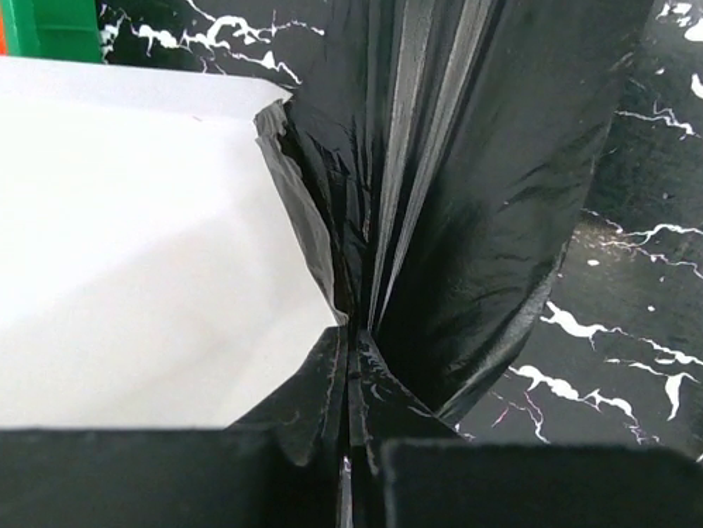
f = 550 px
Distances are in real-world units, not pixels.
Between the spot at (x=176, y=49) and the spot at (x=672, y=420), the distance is 31.3 cm.
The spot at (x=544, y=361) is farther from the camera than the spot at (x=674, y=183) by 4.9 cm.
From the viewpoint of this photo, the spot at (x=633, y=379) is 24.3 cm away.
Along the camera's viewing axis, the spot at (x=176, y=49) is 30.7 cm out.
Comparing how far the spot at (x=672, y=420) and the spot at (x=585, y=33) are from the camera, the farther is the spot at (x=672, y=420).
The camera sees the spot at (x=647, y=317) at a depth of 23.2 cm.
